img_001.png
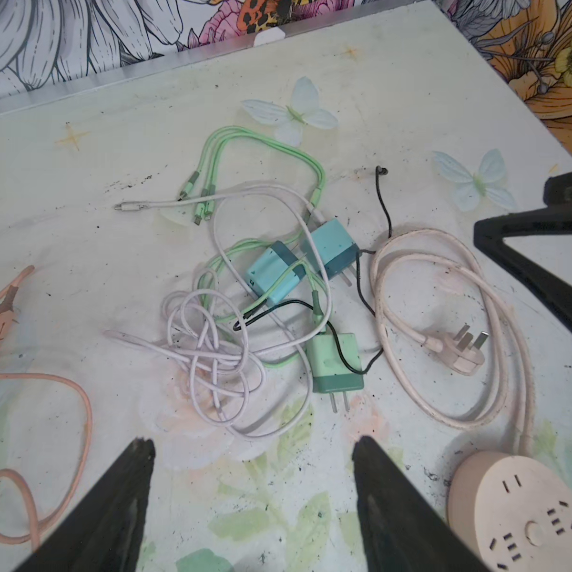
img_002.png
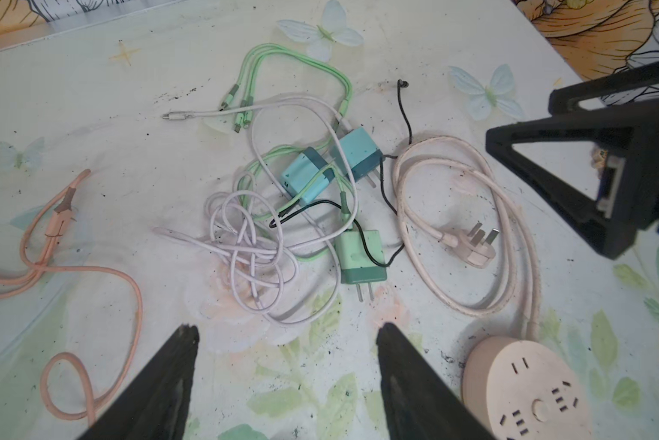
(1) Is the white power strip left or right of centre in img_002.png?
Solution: right
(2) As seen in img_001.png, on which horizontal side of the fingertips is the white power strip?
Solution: right
